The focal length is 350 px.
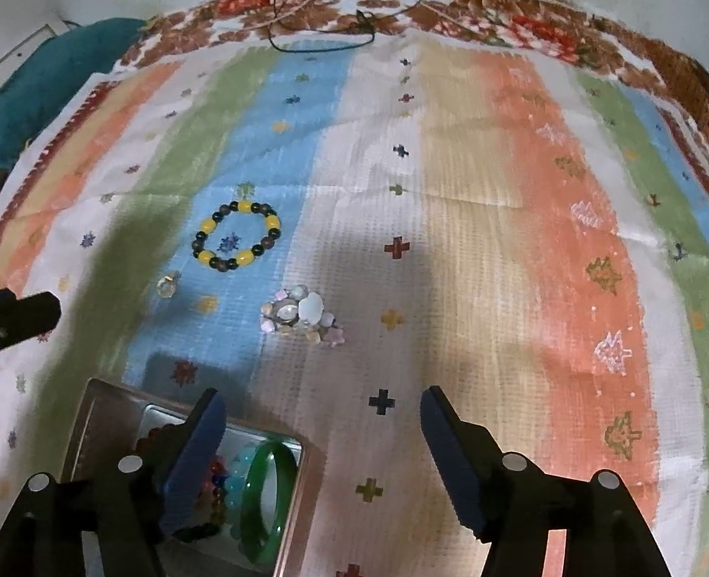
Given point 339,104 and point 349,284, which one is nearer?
point 349,284

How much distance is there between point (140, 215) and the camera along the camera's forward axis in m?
0.308

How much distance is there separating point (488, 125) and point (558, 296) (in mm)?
221

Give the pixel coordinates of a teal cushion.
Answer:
(19, 98)

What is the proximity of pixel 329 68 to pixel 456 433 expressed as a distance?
495 mm

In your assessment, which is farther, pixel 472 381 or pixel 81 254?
pixel 81 254

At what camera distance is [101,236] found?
299 millimetres

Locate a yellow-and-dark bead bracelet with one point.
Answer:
[238, 244]

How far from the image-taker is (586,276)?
0.246 m

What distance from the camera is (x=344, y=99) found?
38.2 centimetres

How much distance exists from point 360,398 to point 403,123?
0.277m

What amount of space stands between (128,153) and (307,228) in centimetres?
31.3

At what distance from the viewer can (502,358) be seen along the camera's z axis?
21.9cm

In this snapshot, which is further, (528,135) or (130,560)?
(528,135)

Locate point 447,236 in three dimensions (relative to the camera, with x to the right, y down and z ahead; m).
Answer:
(0.073, -0.041, 0.266)

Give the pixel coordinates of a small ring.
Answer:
(166,284)

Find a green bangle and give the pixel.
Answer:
(265, 496)

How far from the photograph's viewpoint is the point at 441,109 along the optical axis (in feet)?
1.177

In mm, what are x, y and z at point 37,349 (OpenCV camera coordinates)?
(-310, 55, 230)

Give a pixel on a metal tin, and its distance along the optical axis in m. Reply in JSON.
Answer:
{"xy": [292, 528], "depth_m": 0.125}

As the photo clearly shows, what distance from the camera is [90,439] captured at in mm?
152

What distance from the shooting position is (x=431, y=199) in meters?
0.284

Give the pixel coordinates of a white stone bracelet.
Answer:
(302, 314)
